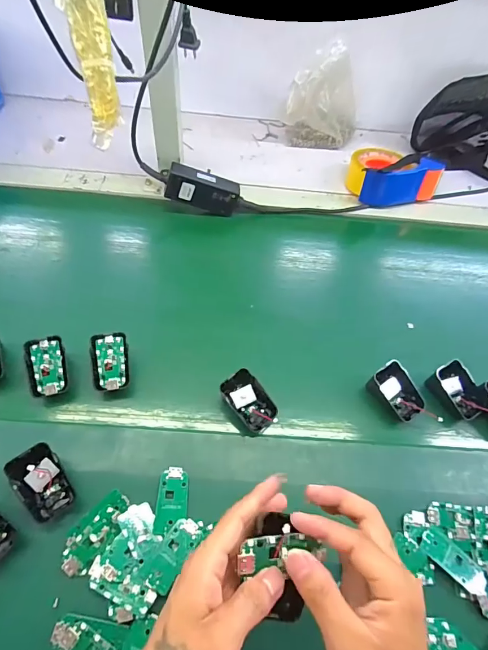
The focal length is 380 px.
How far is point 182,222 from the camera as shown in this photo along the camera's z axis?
0.734 m

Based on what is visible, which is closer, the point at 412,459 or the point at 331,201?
the point at 412,459

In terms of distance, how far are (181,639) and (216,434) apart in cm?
21.7

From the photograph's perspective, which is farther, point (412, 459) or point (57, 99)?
point (57, 99)

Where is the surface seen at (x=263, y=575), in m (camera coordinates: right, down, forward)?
(0.013, 0.171, 0.263)

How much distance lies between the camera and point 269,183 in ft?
2.367

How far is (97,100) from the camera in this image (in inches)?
7.04

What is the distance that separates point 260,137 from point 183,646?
2.660 ft

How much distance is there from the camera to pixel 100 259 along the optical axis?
27.46 inches

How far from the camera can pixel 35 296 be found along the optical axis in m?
0.605

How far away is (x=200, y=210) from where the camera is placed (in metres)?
0.650

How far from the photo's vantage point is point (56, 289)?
0.633 meters

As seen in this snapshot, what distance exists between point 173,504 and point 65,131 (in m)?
0.731

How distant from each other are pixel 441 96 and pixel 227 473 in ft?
2.563

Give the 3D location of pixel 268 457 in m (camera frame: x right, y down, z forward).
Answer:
(0.027, 0.149, 0.429)

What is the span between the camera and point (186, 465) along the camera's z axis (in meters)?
0.413

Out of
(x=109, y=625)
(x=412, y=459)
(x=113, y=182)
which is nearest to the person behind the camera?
(x=109, y=625)

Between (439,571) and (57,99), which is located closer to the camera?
(439,571)

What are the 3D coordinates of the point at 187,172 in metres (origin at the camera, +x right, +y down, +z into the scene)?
(-0.088, -0.236, 0.596)

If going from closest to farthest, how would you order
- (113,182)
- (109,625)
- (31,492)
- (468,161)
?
(109,625), (31,492), (113,182), (468,161)

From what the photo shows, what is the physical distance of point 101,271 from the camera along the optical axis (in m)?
0.695

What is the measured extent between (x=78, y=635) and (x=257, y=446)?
0.230m

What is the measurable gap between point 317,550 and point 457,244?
690 millimetres
